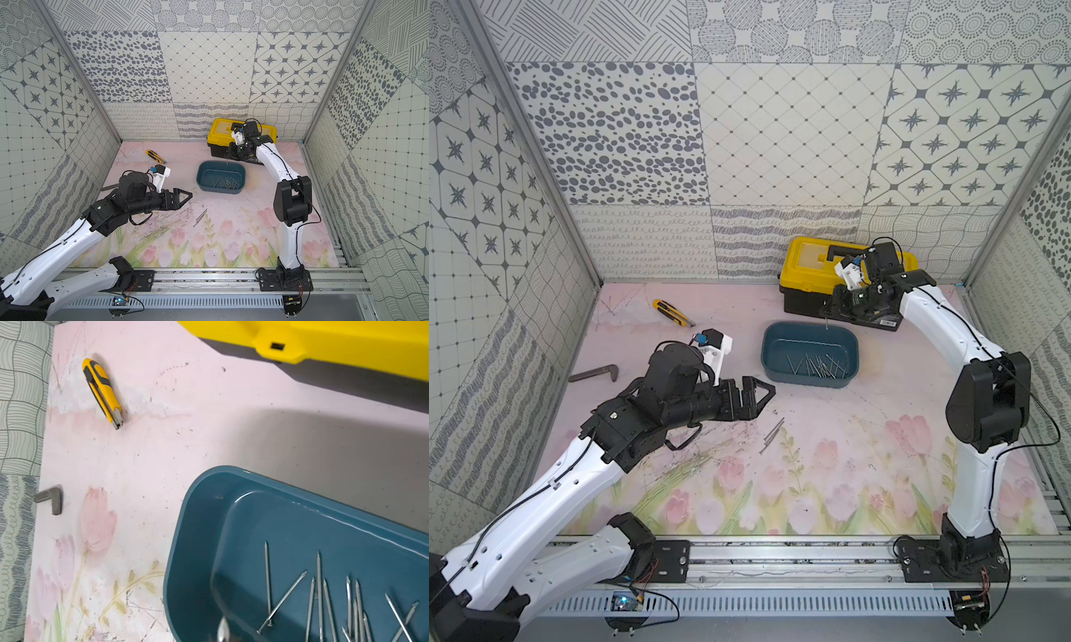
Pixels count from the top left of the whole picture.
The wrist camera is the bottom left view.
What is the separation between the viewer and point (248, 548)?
0.287 meters

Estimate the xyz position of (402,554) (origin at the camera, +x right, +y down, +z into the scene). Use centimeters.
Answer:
(14.0, 5.1, 20.2)

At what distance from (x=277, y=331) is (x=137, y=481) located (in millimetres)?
324

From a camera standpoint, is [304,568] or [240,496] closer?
[304,568]

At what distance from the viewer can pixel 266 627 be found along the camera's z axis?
26.6cm

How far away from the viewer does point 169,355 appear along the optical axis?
0.383 meters

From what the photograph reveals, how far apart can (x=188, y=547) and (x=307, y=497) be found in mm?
134

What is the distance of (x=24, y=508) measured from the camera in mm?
657

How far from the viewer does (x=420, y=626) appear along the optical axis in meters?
0.194

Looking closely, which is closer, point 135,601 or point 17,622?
point 135,601

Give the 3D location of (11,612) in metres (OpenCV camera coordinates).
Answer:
(-0.489, 0.296, 0.666)

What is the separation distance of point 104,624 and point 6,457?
0.416 m

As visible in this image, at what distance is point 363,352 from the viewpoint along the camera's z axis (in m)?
0.101

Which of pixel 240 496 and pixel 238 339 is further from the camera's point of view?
pixel 240 496

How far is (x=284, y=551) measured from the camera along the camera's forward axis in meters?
0.262

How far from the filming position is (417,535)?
14.8cm

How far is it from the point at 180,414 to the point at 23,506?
51.3 cm
